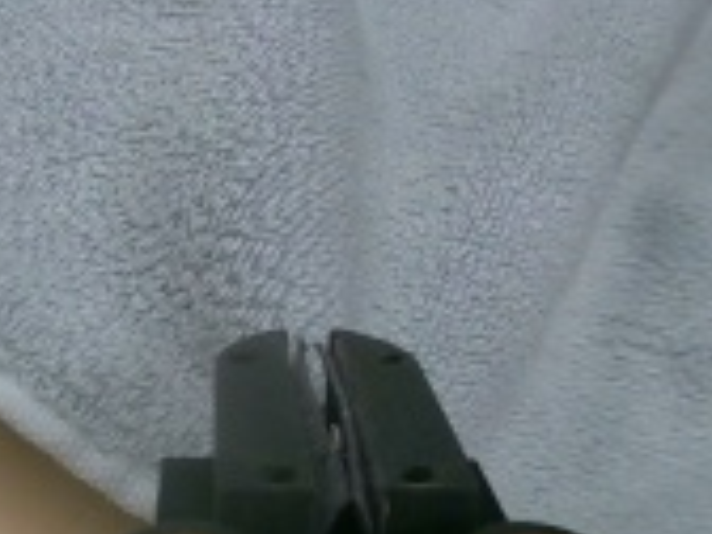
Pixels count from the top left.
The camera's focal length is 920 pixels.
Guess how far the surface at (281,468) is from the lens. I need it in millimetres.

81

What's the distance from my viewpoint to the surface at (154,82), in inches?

6.7

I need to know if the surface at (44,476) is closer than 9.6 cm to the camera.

Nope

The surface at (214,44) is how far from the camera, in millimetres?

178

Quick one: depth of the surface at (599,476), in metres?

0.167

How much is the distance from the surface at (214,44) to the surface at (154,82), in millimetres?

15

